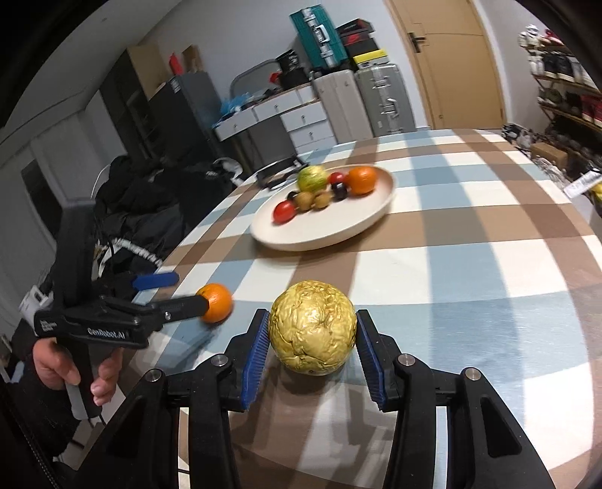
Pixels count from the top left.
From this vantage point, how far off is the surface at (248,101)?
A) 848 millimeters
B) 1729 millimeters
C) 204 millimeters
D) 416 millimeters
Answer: B) 1729 millimeters
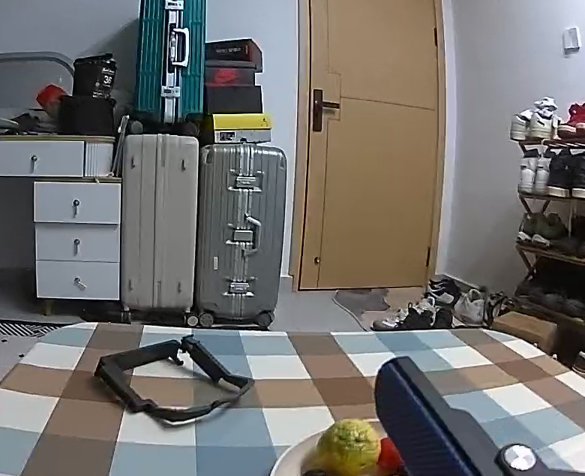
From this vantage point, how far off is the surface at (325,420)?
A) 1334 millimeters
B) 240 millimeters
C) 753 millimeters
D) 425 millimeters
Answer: D) 425 millimeters
